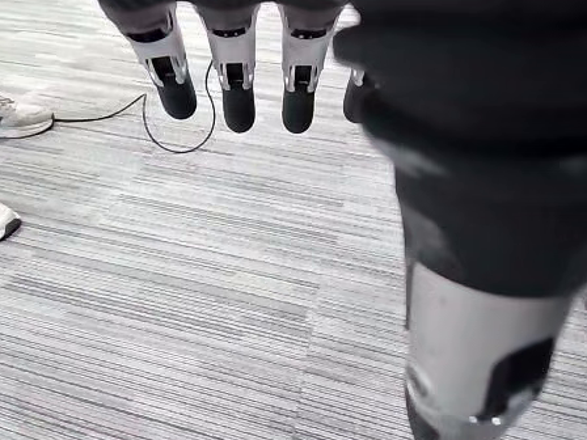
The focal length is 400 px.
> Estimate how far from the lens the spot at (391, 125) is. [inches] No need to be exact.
3 inches.
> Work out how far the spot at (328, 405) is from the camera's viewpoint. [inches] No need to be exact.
23 inches.
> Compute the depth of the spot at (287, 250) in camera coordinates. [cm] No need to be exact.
80 centimetres.
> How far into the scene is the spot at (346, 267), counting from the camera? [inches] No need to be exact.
30 inches.
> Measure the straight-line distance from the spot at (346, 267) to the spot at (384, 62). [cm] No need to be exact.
72 centimetres.
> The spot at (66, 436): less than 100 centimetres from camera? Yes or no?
Yes.
